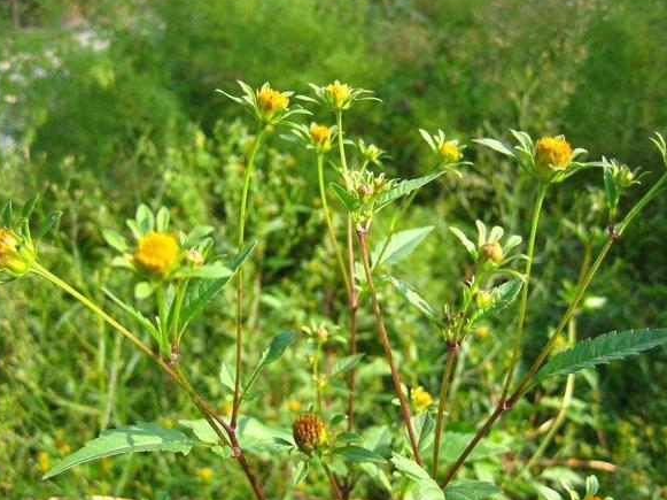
Compute the real length of the reddish brown stem @ (388, 347).
(A) 3.6 cm
(B) 7.3 cm
B

Let me know the length of the green stem @ (557, 332).
(A) 11.0 cm
(B) 16.3 cm
A

Please tell me the depth of the lance-shaped leaf @ (126, 445) as seen from the camera.
(A) 51.8 cm
(B) 24.2 cm
B

How much length does the hairy stem @ (240, 275) have?
(A) 3.0 cm
(B) 5.2 cm
(C) 8.8 cm
(D) 15.0 cm
C

What's the distance from my viewpoint to the flower disc floret @ (7, 251)?
(A) 14.8 cm
(B) 22.9 cm
B

Jaw opening for the reddish brown stem @ (388, 347) (centimeters)?
0.2 cm

